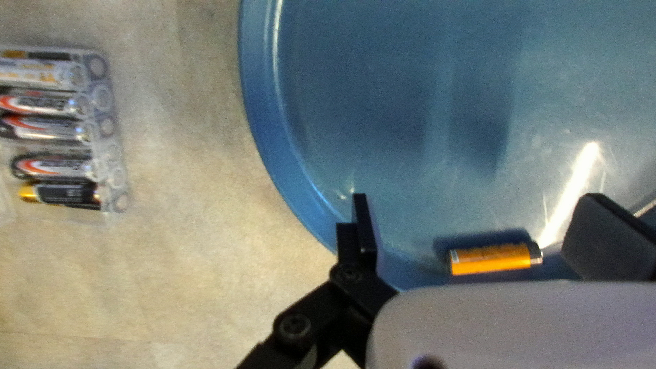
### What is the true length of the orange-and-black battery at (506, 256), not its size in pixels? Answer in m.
0.051 m

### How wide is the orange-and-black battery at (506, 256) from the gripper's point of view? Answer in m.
0.014 m

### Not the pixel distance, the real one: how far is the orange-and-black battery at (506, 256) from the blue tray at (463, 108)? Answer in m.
0.086 m

